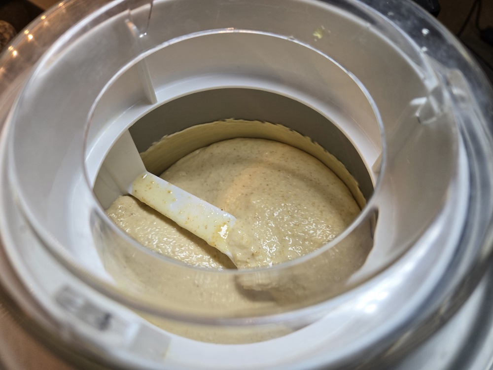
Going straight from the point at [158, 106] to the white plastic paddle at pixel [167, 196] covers 0.05 m.
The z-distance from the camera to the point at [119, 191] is 0.31 m.
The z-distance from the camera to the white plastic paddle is 0.30 m.
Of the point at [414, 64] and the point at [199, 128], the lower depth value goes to the point at [414, 64].
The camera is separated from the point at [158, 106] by 0.30 m.
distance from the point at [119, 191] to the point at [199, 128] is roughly 0.06 m
